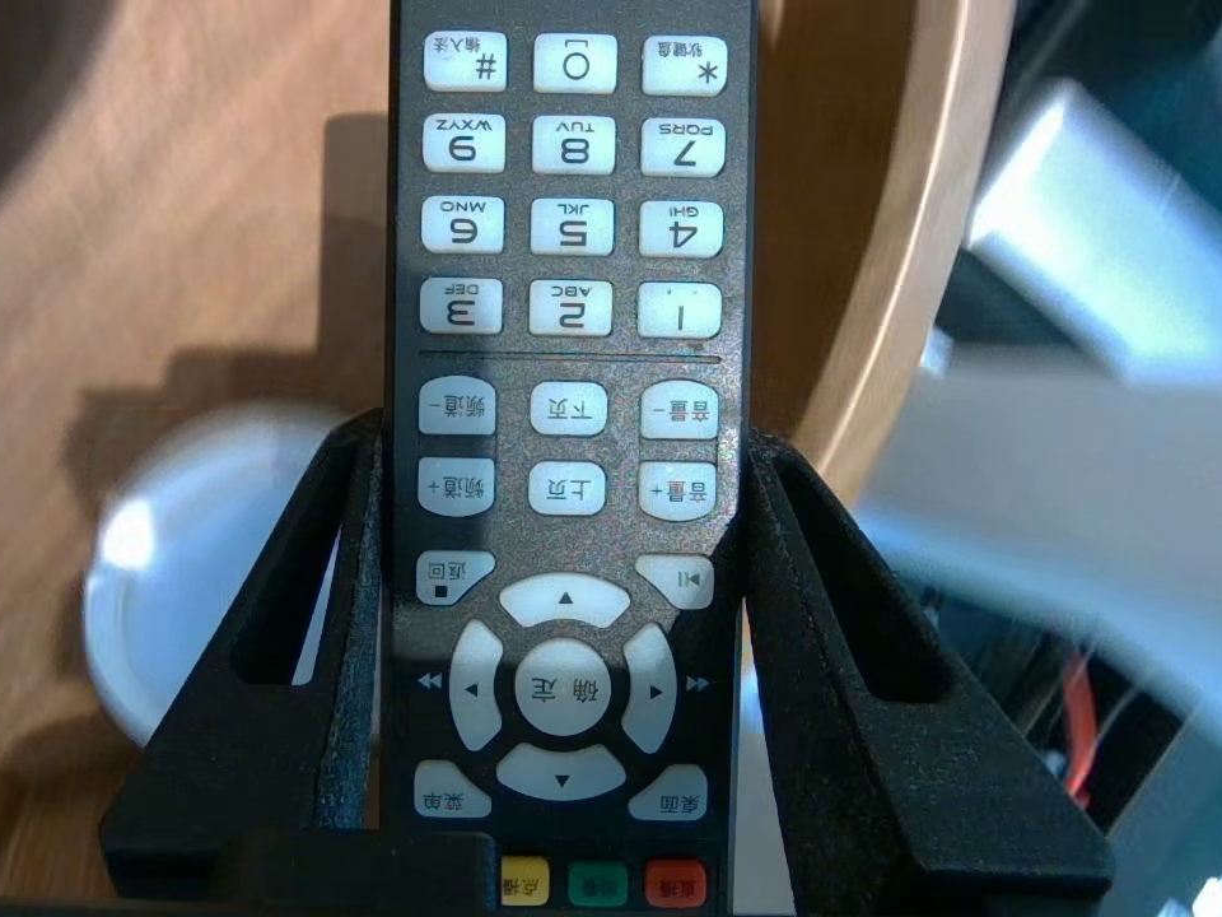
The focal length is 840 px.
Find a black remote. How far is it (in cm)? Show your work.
Location: (568, 382)
Edges: (389, 451), (740, 457)
Size in the image = √((740 - 389)² + (457 - 451)²) = 351 px
Actual size ≈ 3.6 cm
Depth = focal length × actual size / size in the image = 840 × 3.6 / 351 = 8.6 cm
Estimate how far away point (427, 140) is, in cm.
8.5
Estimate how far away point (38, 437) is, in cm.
20.5
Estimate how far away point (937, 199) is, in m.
0.144
